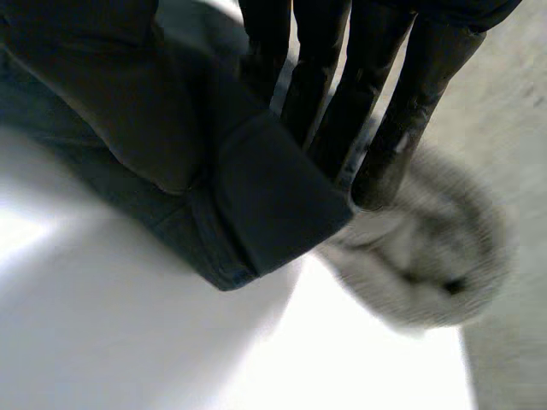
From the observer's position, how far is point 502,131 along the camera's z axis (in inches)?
21.78

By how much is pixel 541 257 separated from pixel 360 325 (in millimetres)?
603

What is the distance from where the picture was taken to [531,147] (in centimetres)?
54.7

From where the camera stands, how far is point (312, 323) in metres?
0.179

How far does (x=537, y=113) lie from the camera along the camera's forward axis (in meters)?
0.526

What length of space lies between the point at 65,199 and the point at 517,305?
0.802m

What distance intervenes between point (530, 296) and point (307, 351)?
0.687 meters

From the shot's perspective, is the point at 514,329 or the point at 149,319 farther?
the point at 514,329

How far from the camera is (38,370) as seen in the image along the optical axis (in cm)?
10.7

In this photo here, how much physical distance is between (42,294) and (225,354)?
7.4cm

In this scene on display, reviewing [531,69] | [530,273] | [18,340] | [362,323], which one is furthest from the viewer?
[530,273]

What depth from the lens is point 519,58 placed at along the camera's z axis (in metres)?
0.508

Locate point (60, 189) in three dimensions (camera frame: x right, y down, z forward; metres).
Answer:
(-0.086, -0.005, 0.137)

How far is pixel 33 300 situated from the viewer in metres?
0.115

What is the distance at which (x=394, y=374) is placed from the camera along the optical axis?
0.633ft

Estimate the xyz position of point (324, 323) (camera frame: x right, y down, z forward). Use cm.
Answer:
(2.9, 6.6, 18.4)

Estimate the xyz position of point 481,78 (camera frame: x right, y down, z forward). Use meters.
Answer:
(0.338, -0.199, 0.534)

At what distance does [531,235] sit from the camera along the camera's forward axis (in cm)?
60.0

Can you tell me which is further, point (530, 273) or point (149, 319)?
point (530, 273)

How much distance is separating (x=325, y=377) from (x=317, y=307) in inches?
1.39

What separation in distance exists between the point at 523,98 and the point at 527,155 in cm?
9.5

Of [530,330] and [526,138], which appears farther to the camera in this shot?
[530,330]

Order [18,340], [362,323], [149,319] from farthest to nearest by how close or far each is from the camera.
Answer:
[362,323], [149,319], [18,340]
